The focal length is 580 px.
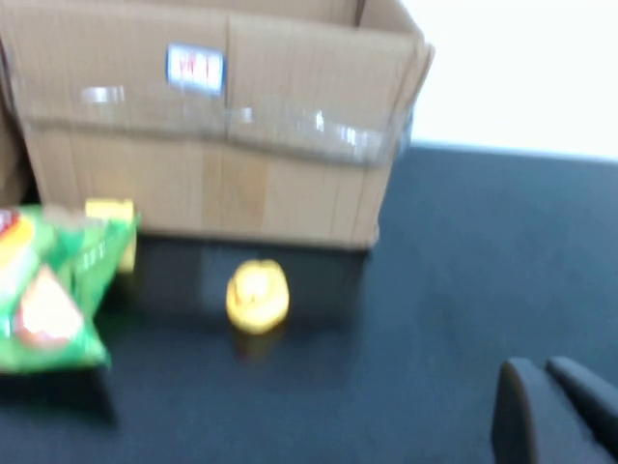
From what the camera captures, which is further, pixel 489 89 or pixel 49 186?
pixel 489 89

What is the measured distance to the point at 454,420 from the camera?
40.2 centimetres

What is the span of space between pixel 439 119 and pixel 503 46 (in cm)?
10.1

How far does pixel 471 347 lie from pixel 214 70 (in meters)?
0.278

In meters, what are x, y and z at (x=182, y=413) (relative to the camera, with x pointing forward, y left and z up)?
(0.379, 0.080, -0.108)

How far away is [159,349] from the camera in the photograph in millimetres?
414

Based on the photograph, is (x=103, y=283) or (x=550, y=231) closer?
(x=103, y=283)

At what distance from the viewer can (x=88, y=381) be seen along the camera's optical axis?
15.25 inches

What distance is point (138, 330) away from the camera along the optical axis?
0.424 meters

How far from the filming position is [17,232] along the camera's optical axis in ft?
1.244

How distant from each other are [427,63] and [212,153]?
0.169 m

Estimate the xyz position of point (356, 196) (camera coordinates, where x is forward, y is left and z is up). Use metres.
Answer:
(0.477, -0.041, 0.039)

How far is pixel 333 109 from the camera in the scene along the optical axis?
41.6 centimetres

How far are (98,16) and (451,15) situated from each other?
381 mm

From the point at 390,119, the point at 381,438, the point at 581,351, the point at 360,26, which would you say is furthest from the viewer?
the point at 360,26

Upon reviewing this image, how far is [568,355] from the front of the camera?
461 mm

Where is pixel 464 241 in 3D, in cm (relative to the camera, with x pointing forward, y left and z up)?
(55.0, -14.8, 0.3)

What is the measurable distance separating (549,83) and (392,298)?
0.351 meters

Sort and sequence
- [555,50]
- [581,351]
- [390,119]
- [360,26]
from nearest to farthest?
[390,119] → [581,351] → [360,26] → [555,50]

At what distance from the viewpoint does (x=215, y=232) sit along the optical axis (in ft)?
1.658

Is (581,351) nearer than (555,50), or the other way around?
(581,351)

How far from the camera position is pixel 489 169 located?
65.0cm

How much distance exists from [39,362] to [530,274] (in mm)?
402
